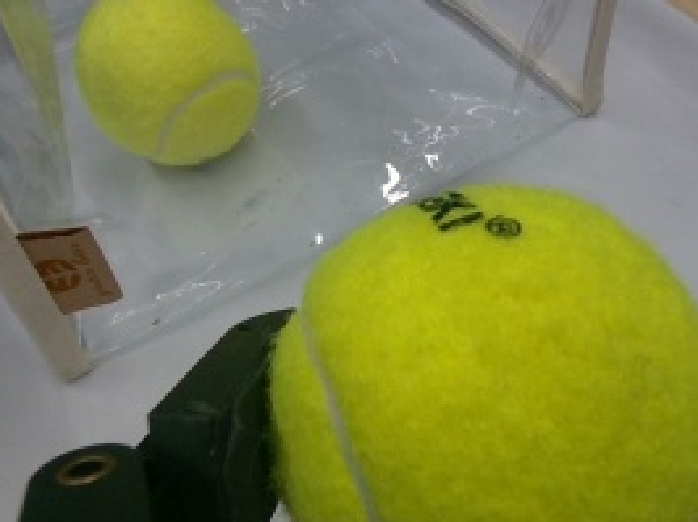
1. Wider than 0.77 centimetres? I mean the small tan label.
Yes.
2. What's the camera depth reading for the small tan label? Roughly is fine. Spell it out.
Seventeen centimetres.
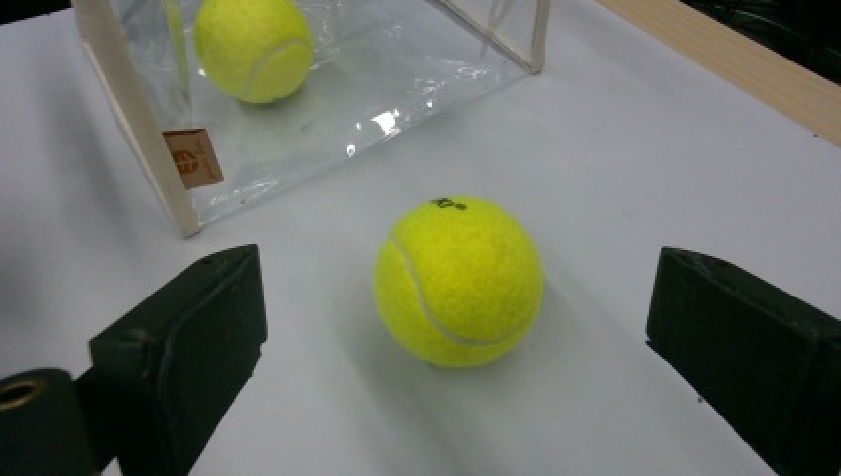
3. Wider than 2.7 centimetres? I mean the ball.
Yes.
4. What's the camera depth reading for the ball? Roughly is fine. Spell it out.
Fourteen centimetres.
